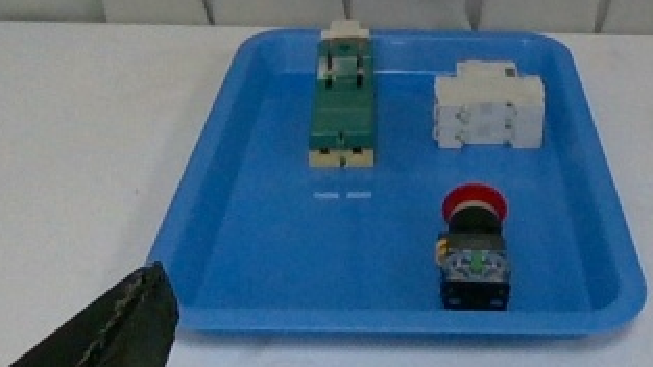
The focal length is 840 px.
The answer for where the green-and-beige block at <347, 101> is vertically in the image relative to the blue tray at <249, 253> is up.
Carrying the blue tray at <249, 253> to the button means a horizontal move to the right in the frame.
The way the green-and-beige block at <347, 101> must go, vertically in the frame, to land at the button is down.
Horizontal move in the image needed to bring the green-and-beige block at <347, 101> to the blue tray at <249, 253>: left.
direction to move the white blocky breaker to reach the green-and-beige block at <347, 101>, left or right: left
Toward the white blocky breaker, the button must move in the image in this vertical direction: up.
